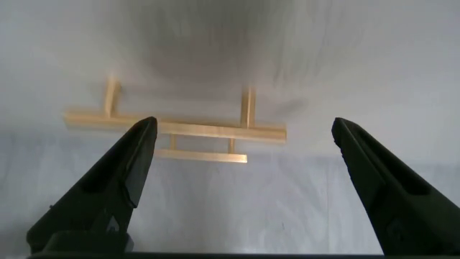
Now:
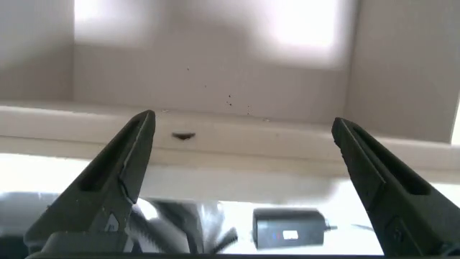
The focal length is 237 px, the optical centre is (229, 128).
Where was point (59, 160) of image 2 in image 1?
out of view
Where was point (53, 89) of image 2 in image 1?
out of view
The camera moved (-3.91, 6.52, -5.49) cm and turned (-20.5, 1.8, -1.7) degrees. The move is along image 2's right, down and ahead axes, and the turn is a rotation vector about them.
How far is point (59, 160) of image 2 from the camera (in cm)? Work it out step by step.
In image 1: out of view, so can't triangulate
Depth ≈ 12.2 cm
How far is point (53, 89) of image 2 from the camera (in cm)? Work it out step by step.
In image 1: out of view, so can't triangulate
Depth ≈ 23.6 cm
